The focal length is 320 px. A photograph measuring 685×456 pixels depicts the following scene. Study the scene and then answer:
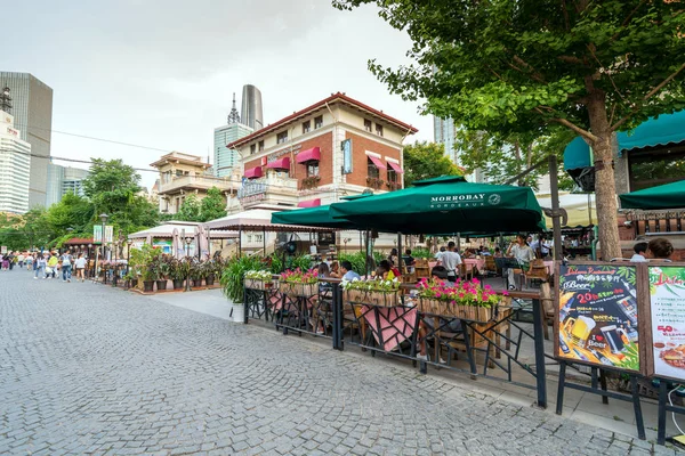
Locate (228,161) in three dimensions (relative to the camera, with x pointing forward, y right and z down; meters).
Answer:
(66.62, -23.29, -13.69)

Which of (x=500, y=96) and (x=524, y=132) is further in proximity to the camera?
(x=524, y=132)

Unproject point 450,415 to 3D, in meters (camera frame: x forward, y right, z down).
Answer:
(3.27, 1.08, 1.89)

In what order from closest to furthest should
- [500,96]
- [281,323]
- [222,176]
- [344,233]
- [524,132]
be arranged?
[500,96], [524,132], [281,323], [344,233], [222,176]

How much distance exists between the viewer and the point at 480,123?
4438 mm

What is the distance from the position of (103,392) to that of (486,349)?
4745 mm

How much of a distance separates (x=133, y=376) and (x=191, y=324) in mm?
3349

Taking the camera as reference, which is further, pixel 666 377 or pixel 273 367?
pixel 273 367

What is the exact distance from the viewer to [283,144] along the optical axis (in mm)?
25781

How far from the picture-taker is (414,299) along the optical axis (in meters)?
4.72

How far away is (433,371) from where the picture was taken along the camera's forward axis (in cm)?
446

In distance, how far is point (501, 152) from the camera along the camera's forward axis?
18.6 metres

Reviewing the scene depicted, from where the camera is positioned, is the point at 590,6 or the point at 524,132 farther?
the point at 524,132

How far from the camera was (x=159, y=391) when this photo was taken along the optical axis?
3.90 m

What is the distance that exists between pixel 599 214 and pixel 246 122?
256 ft

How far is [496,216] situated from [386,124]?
70.9 feet

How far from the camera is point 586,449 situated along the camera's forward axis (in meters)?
2.67

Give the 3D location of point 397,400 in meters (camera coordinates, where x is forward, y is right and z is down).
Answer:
(3.58, 0.61, 1.90)

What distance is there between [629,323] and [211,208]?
31.5 m

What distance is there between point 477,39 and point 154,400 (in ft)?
19.8

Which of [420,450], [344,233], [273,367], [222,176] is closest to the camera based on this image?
[420,450]

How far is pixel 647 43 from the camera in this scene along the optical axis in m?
3.69

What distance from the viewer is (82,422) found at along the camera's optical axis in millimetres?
3205
